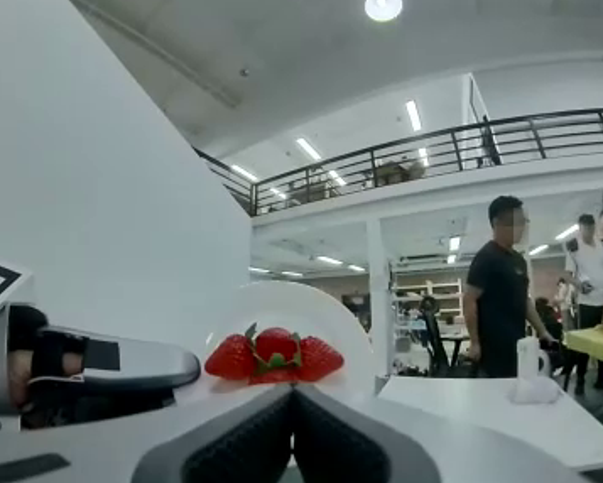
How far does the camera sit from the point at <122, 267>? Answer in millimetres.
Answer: 1458 mm
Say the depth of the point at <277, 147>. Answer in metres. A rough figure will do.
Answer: 7.56 m
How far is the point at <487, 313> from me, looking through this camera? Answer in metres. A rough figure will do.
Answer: 1.32 m
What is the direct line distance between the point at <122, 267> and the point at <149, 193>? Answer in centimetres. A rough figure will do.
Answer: 61 cm
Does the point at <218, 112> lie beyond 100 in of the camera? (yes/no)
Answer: yes
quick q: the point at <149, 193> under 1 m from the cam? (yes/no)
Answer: no
